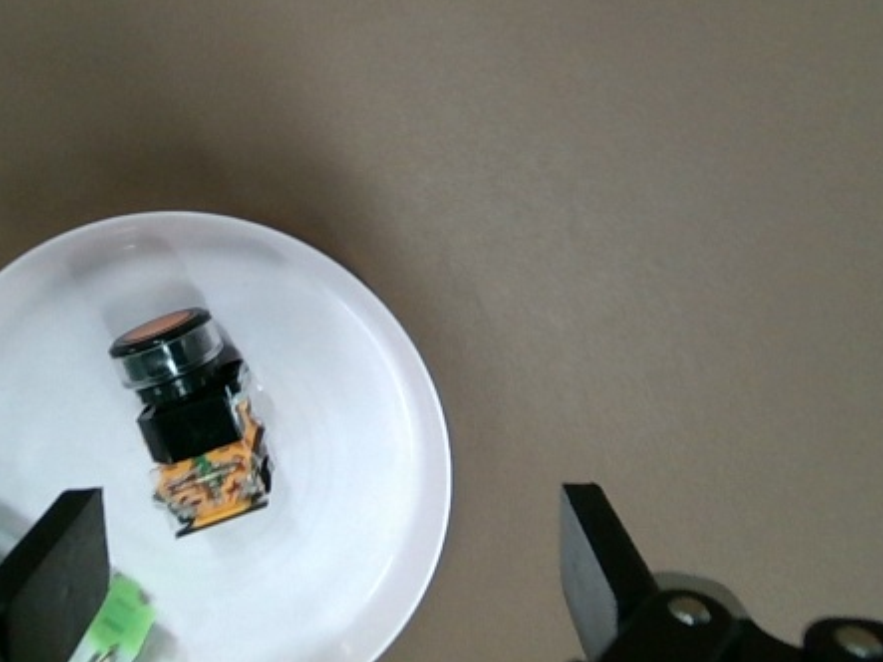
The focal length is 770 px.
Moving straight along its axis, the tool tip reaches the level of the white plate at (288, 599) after 10 centimetres.
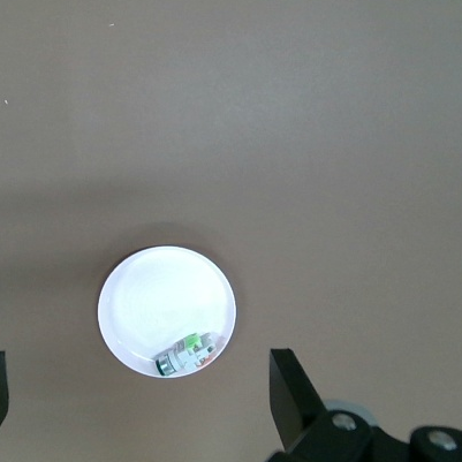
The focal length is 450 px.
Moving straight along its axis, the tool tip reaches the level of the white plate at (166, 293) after 43 centimetres.
